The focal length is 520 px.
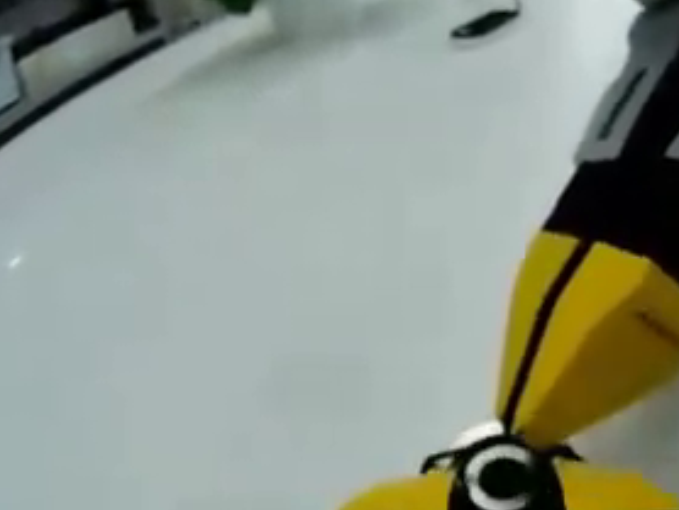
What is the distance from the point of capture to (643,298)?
82 millimetres

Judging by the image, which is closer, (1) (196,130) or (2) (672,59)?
(2) (672,59)

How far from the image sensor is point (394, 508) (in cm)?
8.9

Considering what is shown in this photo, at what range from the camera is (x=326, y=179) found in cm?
31.8

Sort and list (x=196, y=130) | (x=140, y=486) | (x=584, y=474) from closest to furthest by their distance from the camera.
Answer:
(x=584, y=474) → (x=140, y=486) → (x=196, y=130)

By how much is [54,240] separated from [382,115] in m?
0.28

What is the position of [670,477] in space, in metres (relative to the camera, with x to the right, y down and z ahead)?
(0.089, 0.066, 0.116)

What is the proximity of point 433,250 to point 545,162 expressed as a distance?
0.304 ft

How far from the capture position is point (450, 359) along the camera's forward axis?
0.18 meters

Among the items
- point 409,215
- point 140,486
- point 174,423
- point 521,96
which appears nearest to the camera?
point 140,486

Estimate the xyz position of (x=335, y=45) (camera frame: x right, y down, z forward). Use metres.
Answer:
(-0.015, -0.260, 0.618)

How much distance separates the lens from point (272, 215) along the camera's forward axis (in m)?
0.30

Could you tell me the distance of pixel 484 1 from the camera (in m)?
0.68

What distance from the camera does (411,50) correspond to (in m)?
0.52

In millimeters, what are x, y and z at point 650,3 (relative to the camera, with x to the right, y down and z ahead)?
(91, -79, 124)

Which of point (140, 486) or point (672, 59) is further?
point (140, 486)

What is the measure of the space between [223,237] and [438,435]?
0.18 meters

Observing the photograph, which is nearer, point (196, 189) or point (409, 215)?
point (409, 215)

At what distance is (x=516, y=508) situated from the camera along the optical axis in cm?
11.1

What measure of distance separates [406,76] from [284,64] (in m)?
0.21

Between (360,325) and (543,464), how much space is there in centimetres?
10.1

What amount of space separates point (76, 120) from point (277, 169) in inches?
22.38

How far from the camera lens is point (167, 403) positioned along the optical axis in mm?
203
